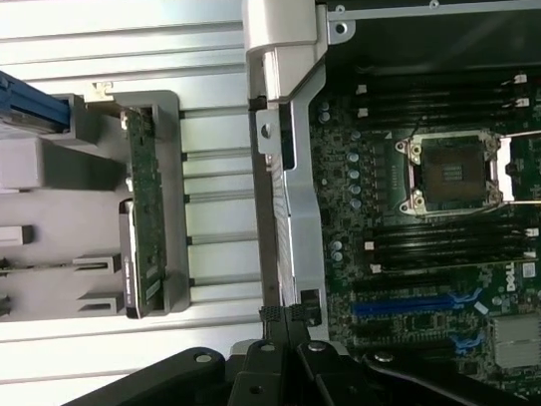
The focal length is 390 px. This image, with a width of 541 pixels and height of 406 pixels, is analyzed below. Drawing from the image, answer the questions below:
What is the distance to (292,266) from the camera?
8.08 inches

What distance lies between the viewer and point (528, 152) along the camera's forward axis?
14.21 inches

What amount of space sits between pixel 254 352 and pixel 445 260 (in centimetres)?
30.0

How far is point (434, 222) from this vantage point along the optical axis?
0.357m

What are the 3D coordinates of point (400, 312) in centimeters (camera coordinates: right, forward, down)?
(11.8, 35.9, 10.0)

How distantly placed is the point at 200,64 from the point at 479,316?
350 millimetres

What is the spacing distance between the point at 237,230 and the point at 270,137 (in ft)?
0.552

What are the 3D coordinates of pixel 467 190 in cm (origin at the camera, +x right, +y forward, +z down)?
(17.9, 35.7, -1.2)

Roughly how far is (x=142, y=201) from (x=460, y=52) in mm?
273

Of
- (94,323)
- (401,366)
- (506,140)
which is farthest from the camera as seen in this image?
(94,323)

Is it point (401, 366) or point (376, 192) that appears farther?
point (376, 192)

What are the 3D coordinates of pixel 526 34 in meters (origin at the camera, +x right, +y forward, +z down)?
(0.181, 0.277, -0.119)

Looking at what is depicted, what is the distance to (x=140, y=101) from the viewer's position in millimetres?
359

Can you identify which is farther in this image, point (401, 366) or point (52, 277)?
point (52, 277)

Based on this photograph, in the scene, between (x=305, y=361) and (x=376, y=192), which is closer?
(x=305, y=361)

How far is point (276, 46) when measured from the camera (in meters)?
0.204

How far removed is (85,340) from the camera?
0.371m

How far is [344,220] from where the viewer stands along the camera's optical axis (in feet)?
1.164

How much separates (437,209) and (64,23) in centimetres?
38.8

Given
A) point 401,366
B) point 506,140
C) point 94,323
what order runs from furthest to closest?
point 94,323
point 506,140
point 401,366

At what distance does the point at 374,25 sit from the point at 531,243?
0.266m

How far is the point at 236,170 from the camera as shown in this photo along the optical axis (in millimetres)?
370

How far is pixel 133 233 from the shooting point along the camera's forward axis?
0.286 m
